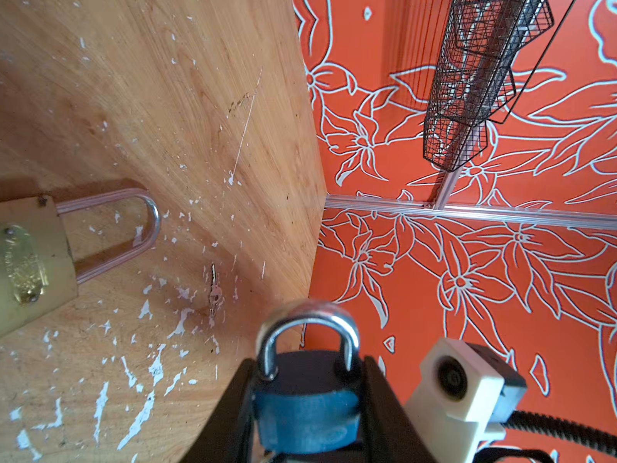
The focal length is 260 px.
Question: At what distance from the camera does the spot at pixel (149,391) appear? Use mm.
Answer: It's about 224 mm away.

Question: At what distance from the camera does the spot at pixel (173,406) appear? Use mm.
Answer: It's about 256 mm away.

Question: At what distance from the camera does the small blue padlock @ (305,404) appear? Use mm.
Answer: It's about 80 mm away.

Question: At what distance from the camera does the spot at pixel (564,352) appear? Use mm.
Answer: It's about 692 mm away.

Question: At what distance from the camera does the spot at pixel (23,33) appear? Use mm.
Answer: It's about 122 mm away.

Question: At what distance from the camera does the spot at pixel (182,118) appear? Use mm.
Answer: It's about 230 mm away.

